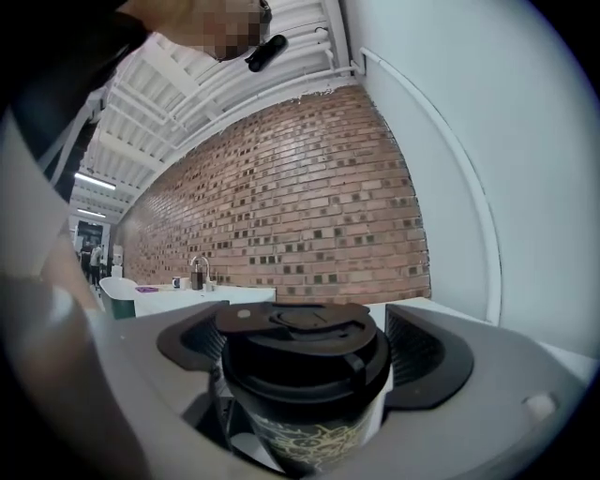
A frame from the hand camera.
Q: How far is the spot at pixel (216, 256) from where the picture was taken? [mm]
A: 966 mm
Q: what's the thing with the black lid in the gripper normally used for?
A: it's normally used for holding a drink, like coffee.
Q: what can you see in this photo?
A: there's a lidded cup between the gripper's jaws, a brick wall, a pale wall with a pipe, a white counter with a tap, a white chair, ceiling lights and part of a person.
Q: What's the range from the camera to the spot at pixel (399, 119)? [mm]
A: 579 mm
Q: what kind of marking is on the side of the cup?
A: gold squiggly lines
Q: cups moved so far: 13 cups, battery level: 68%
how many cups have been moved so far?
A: 13 cups have been moved so far.
Q: the depth at the brick wall near (309, 207)? [mm]
A: 809 mm
